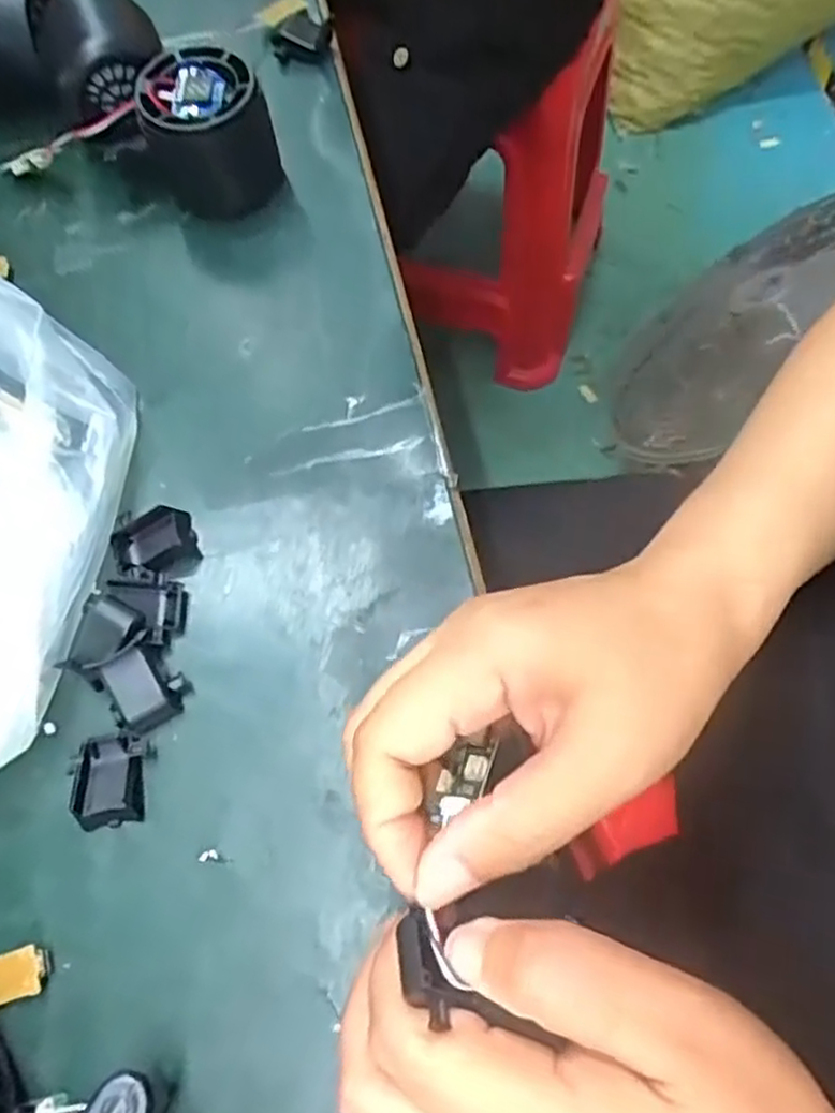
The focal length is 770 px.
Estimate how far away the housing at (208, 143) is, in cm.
36.4
